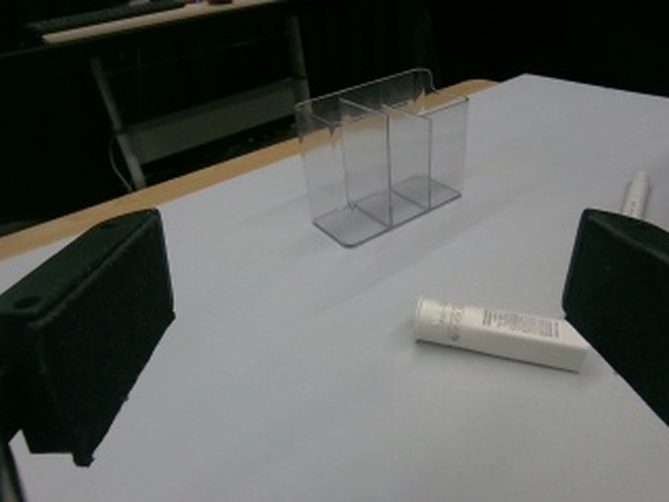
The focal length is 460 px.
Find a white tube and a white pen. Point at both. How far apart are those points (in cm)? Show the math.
White tube: pixel (540, 339), depth ≈ 23.5 cm
White pen: pixel (636, 193), depth ≈ 36.0 cm
Gap across the image ≈ 16.2 cm
Depth gap = 36.0 - 23.5 = 12.5 cm
Total distance = sqrt(gap across the image^2 + depth gap^2) = sqrt(16.2^2 + 12.5^2) = 20.5 cm
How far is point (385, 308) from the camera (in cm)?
29.7
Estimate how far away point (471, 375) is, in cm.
24.4
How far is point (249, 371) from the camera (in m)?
0.263
